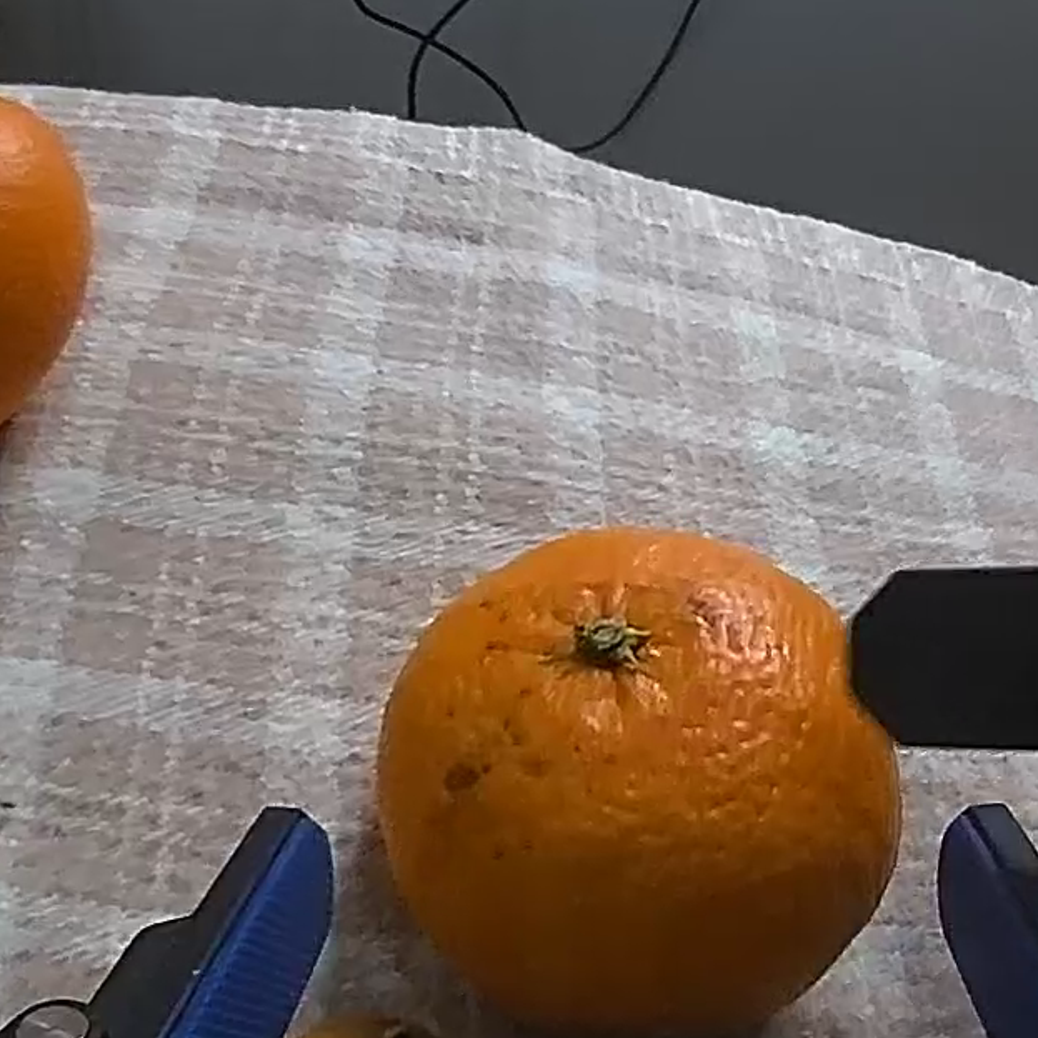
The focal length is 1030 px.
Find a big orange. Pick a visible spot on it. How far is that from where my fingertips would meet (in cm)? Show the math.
Where the fingertips would meet: pixel (636, 816), depth ≈ 13.1 cm
Big orange: pixel (637, 777), depth ≈ 11.4 cm
Forward = object depth − fingertip depth = 11.4 − 13.1 = -1.7 cm
Right of the fingertips ≈ 0.0 cm
Down from the fingertips ≈ -0.9 cm
Total distance = √(forward² + right² + down²) = √((-1.7)² + 0.0² + (-0.9)²) = 1.9 cm
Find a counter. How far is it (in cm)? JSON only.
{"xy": [492, 375], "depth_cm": 21.9}
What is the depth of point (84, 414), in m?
0.178
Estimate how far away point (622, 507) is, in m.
0.211
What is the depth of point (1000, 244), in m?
0.660
